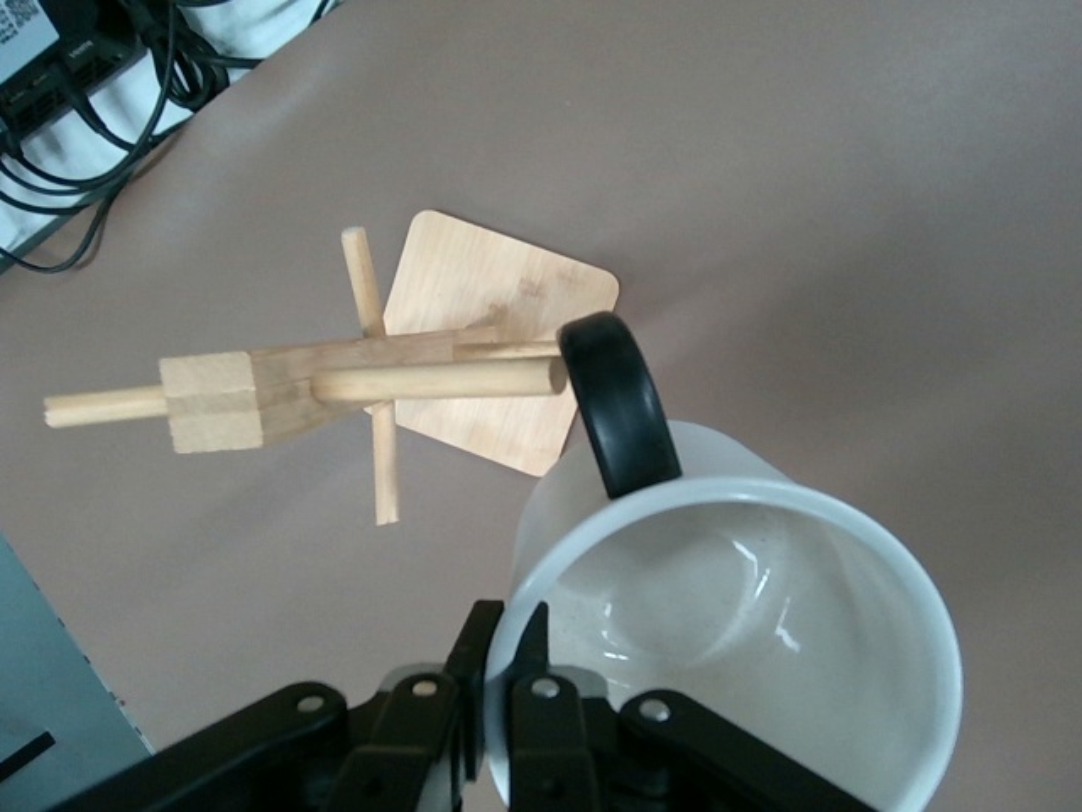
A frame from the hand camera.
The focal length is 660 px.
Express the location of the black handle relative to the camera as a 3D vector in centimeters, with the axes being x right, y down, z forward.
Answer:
(1.5, -0.1, 13.0)
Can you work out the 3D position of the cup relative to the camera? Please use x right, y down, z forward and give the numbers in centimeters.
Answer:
(4.9, 5.2, 21.1)
